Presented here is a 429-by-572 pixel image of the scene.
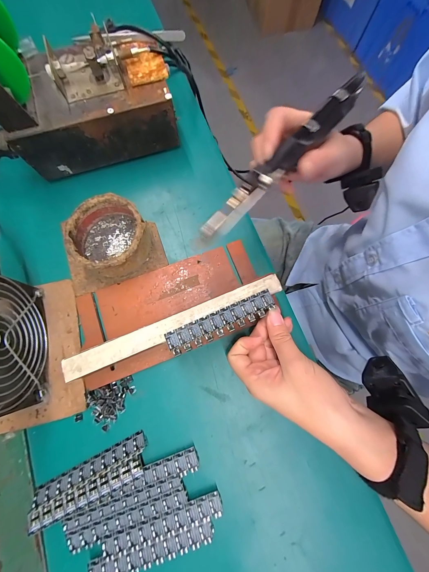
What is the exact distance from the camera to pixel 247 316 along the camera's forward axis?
8.87 inches

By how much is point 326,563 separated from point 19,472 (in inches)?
11.75

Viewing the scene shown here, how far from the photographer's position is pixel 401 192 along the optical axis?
216 millimetres

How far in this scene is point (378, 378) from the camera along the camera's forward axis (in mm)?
213

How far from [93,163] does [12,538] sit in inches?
15.59

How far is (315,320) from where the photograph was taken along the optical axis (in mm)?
386

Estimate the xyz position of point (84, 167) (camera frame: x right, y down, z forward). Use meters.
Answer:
(-0.167, -0.152, 0.298)

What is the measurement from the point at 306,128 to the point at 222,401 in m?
0.269

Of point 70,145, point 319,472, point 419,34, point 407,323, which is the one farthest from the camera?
point 419,34

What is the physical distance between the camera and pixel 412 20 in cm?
113.2

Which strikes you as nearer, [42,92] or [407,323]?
[407,323]

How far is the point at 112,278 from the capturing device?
273mm

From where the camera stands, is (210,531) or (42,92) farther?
(42,92)

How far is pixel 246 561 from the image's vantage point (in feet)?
0.709

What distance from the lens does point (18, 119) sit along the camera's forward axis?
0.748 ft

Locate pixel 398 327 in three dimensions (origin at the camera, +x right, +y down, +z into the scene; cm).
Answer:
(17.3, 3.9, 22.2)

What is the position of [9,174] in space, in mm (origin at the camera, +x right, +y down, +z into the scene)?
(-269, -147, 306)

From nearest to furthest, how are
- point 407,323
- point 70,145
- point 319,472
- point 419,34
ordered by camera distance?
1. point 407,323
2. point 319,472
3. point 70,145
4. point 419,34

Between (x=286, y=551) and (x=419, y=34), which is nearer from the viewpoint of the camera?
(x=286, y=551)

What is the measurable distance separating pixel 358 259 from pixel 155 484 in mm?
311

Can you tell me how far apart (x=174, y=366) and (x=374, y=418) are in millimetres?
186

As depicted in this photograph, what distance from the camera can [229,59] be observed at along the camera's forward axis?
1.349 metres

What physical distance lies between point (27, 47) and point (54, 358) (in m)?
0.347
